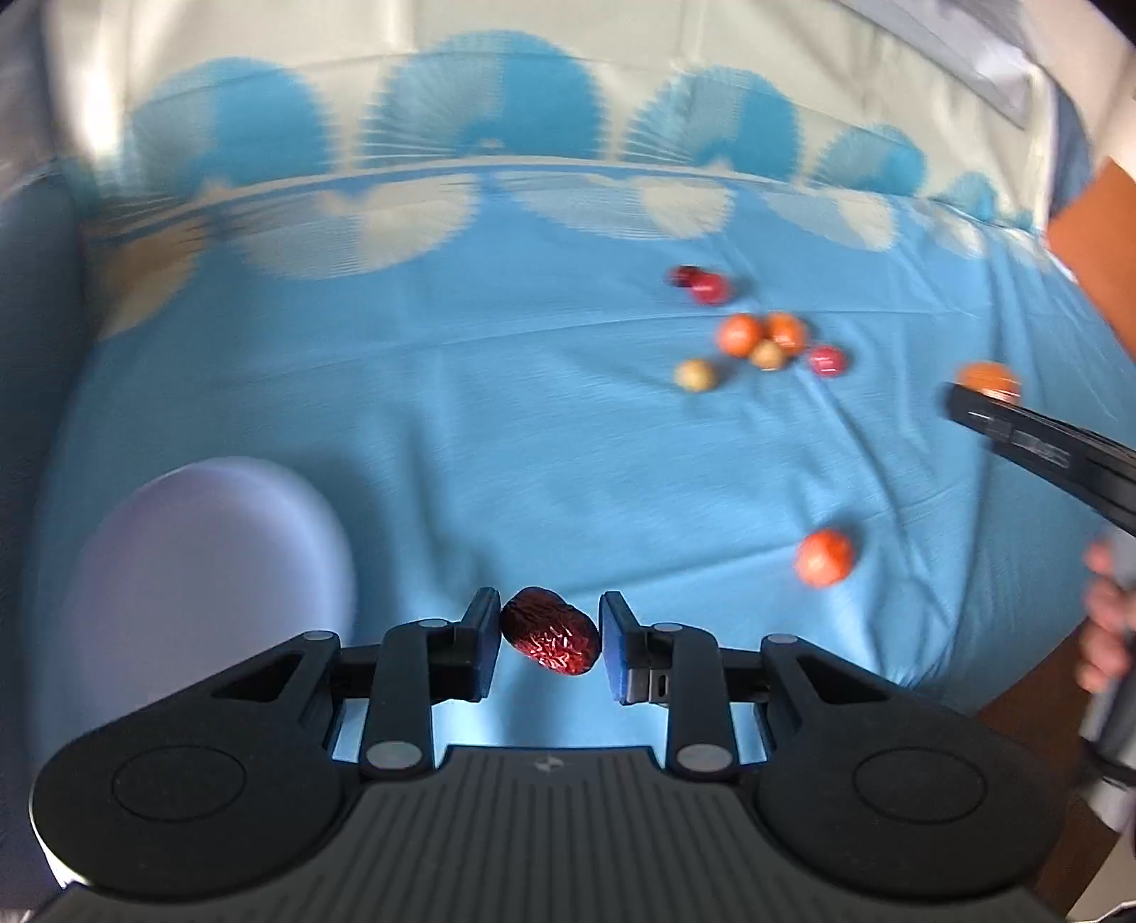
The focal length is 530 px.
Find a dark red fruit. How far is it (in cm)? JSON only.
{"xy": [542, 626], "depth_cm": 13.3}
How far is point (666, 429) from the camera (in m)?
0.364
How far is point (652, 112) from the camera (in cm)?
49.9
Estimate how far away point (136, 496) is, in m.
0.269
